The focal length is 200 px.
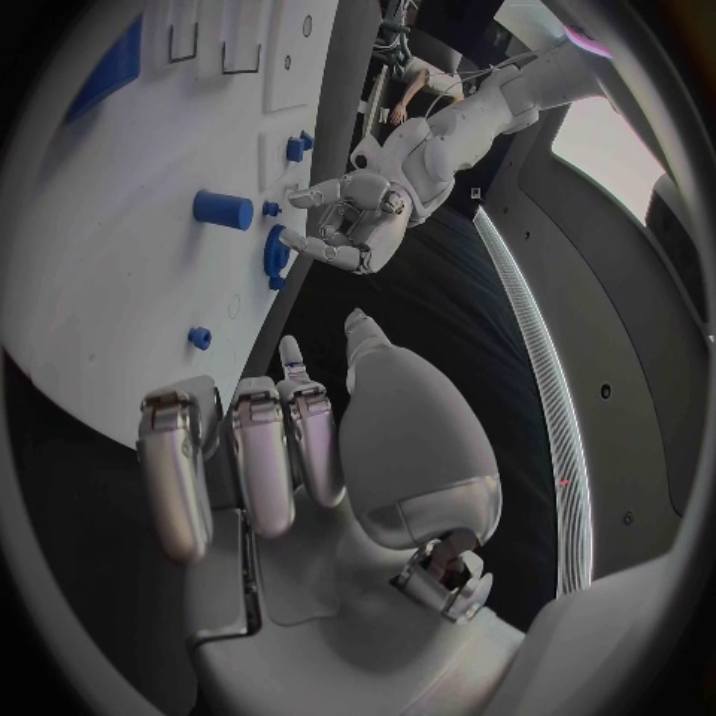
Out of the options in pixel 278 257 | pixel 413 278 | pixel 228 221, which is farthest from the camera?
pixel 413 278

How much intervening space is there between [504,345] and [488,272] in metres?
0.897

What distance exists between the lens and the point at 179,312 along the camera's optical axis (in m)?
0.104

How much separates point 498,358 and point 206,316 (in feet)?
4.795

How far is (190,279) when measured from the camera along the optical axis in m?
0.107

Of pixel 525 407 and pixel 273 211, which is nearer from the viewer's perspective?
pixel 273 211

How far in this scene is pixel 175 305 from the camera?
9.8cm

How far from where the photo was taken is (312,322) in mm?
841

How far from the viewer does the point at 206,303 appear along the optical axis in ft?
0.448

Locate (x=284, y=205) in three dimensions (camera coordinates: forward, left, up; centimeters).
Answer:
(24.6, 9.7, 17.5)

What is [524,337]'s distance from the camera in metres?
1.394

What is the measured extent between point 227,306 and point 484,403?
112.1 cm

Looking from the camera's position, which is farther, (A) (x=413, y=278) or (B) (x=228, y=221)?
(A) (x=413, y=278)

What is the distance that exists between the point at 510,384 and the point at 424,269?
33.24 inches

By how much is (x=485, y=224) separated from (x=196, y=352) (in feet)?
11.340

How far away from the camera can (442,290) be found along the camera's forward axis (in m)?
1.224

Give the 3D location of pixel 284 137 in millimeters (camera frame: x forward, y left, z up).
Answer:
(166, 76, 197)

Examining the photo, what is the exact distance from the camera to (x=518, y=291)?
5.193 ft

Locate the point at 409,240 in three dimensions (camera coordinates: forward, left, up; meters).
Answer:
(1.398, -0.433, 0.715)

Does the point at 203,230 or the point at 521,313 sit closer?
the point at 203,230

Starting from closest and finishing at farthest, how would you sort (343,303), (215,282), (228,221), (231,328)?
1. (228,221)
2. (215,282)
3. (231,328)
4. (343,303)

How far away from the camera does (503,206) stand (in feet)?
6.482

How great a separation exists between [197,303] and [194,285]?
0.013m
